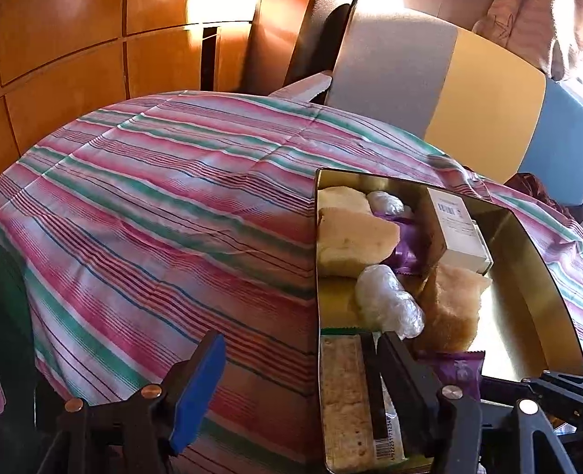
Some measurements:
Operator: Please estimate how far the surface at (x=276, y=382) lies from the surface at (x=327, y=335). [m] Leave out the unit.
Robot: 0.049
Operator: Give the pixel coordinates of the striped tablecloth.
Robot: (x=146, y=214)
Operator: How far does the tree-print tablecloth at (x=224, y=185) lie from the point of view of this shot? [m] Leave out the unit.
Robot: not in this picture
Operator: Point to a purple packet, then give the depth in m.
Robot: (x=459, y=368), 0.146 metres
Operator: depth check: the surface at (x=357, y=189) vs the surface at (x=242, y=153), which is farther
Robot: surface at (x=242, y=153)
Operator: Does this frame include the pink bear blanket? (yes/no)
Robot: no
